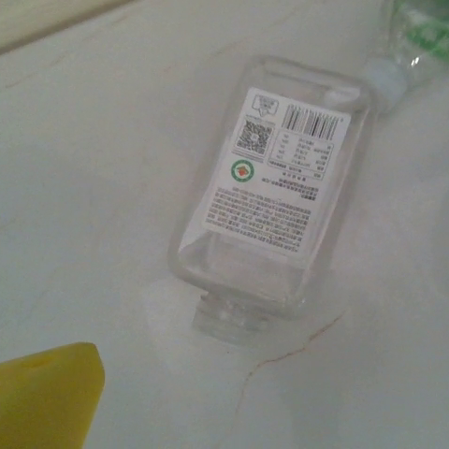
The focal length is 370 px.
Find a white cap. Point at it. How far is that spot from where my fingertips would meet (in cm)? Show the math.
Where the fingertips would meet: at (284, 361), depth ~ 9.4 cm
White cap: at (384, 75), depth ~ 21.6 cm
Forward = object depth - fingertip depth = 21.6 - 9.4 = 12.2 cm
Right of the fingertips ~ 6.1 cm
Down from the fingertips ~ -12.3 cm
Straight-line distance = sqrt(forward**2 + right**2 + down**2) = sqrt(12.2**2 + 6.1**2 + (-12.3)**2) = 18.4 cm
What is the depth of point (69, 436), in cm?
8.1
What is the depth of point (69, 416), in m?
0.081
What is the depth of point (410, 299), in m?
0.231
